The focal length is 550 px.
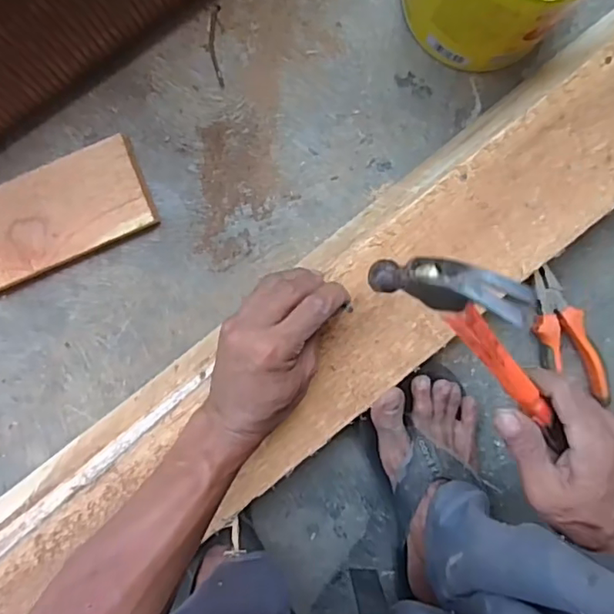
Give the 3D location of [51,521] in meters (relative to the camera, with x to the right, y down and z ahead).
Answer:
(-0.207, 0.172, 0.460)

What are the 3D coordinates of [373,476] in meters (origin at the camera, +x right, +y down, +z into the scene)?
(0.068, 0.169, 0.563)

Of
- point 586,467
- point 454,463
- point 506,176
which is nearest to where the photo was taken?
point 586,467

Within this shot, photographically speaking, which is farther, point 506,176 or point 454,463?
point 454,463

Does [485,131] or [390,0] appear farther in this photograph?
[390,0]

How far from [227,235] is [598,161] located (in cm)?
34.0

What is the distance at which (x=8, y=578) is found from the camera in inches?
18.26

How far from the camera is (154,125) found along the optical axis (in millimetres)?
524

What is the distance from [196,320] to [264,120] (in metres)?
0.204

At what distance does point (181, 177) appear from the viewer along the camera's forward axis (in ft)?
1.721

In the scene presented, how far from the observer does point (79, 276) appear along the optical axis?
529mm

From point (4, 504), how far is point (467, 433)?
17.22 inches

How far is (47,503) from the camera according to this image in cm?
46.0

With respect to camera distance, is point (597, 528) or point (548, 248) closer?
point (597, 528)

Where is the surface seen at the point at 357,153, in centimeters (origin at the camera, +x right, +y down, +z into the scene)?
(5.1, -15.1, 53.2)

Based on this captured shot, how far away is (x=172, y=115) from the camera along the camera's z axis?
52.4cm

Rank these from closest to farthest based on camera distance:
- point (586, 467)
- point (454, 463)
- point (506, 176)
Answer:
point (586, 467) < point (506, 176) < point (454, 463)

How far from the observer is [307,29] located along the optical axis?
1.721ft

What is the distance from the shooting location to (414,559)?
1.683 ft

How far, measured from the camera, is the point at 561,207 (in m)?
0.471

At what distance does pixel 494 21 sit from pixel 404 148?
0.141m

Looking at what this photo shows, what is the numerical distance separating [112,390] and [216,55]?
0.337 metres

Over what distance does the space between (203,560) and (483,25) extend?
0.511m
